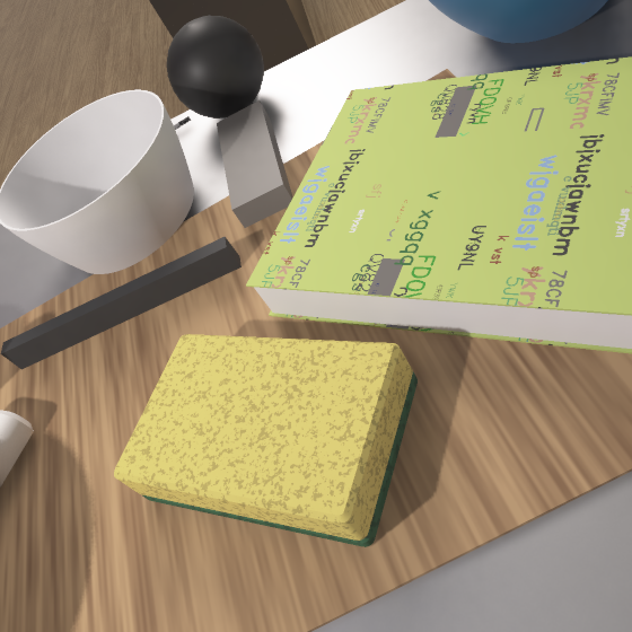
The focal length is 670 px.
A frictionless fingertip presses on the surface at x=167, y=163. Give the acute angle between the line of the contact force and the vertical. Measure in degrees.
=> 78
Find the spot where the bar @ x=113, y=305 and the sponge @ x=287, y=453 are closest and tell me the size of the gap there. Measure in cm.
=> 5.8
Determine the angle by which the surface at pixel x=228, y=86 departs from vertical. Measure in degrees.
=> 1
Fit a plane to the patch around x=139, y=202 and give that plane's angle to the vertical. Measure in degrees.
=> 13
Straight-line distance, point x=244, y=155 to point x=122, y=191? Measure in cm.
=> 8.0
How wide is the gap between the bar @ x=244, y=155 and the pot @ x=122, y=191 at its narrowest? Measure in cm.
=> 2.4
